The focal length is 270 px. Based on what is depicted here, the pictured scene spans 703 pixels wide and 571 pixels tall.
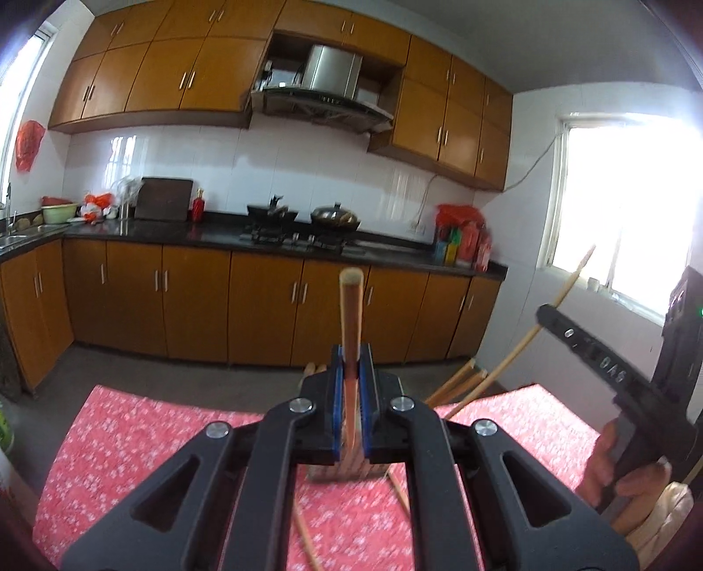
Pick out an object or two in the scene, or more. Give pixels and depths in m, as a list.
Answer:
- lidded wok (335, 217): 1.539 m
- dark worktop (176, 230): 1.256 m

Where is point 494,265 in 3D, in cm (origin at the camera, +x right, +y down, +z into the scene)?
(115.2, -17.4, 194.2)

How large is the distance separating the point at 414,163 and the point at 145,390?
2.28 m

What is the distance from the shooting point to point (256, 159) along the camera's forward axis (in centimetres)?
159.5

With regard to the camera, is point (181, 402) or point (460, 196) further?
point (460, 196)

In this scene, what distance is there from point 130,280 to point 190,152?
946mm

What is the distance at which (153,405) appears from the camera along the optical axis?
363mm

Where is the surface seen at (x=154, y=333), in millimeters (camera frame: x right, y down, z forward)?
(-1089, 260, 1199)

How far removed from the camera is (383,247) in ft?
6.52

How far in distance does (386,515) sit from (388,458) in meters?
0.36

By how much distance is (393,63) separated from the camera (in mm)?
1317

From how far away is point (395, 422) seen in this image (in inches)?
2.71

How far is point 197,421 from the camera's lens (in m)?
0.38

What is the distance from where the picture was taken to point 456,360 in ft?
6.86

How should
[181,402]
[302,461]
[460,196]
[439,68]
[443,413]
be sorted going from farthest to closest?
1. [460,196]
2. [439,68]
3. [181,402]
4. [443,413]
5. [302,461]

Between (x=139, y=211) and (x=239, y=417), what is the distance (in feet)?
5.58

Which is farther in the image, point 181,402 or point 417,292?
point 417,292

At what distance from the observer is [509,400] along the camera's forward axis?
620 mm
